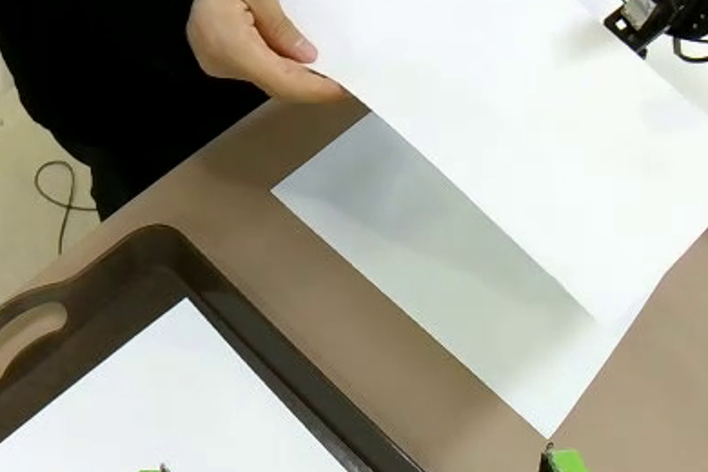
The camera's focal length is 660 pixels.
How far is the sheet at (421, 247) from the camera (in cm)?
54.9
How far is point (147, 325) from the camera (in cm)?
47.3
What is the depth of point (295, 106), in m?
0.580
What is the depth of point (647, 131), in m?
0.401
